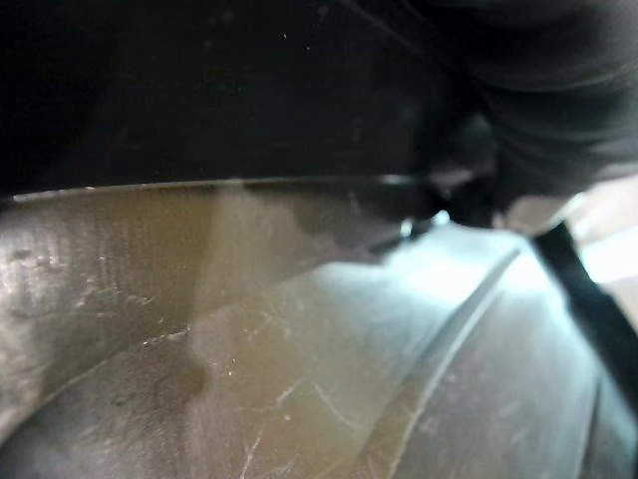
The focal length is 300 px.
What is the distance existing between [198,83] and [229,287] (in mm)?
52

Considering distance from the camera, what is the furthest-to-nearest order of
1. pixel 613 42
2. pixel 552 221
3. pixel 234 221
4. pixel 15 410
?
pixel 234 221 > pixel 552 221 > pixel 15 410 > pixel 613 42

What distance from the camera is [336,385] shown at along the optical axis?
0.338ft

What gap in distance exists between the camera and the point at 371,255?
4.69 inches

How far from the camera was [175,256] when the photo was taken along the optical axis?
0.11 meters

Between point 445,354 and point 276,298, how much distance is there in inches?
2.89

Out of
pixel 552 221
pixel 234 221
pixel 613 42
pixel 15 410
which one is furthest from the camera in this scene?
pixel 234 221

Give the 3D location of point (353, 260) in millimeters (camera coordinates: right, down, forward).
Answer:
(10, 5, 110)

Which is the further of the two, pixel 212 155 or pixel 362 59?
pixel 212 155

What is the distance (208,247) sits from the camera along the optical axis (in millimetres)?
112

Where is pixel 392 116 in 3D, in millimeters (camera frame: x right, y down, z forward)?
(19, -39, 89)

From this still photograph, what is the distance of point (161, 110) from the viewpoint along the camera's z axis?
0.273 feet

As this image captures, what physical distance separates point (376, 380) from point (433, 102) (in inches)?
3.71

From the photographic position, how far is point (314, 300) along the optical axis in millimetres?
91

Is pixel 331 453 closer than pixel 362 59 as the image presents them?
No

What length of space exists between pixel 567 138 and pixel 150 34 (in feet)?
0.29

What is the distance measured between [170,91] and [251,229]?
2.05 inches

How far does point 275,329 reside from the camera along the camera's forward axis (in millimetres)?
89

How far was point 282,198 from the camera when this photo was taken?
0.405ft

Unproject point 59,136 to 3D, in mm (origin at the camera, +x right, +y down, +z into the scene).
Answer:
(-66, -27, 74)

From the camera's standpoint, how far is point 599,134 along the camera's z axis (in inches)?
2.55

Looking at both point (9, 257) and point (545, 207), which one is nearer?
point (9, 257)

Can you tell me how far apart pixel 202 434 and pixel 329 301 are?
5.9cm
